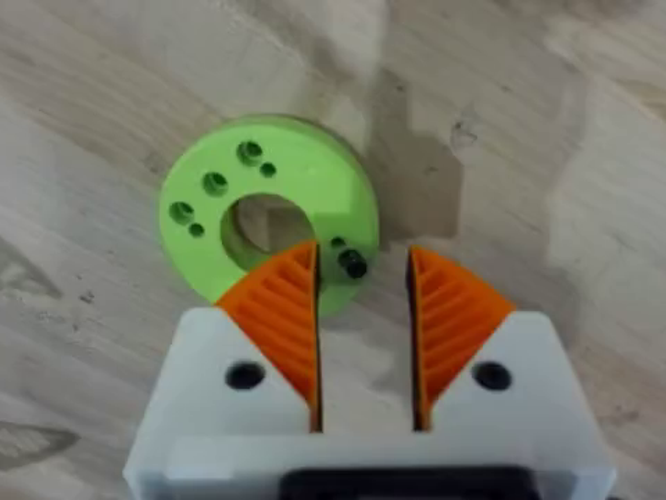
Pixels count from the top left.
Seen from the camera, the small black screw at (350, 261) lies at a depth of 19.9 cm.
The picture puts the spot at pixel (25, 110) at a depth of 20.7 cm.
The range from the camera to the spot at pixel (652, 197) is 20.1 cm.
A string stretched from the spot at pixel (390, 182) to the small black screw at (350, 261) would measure 3.8 cm.
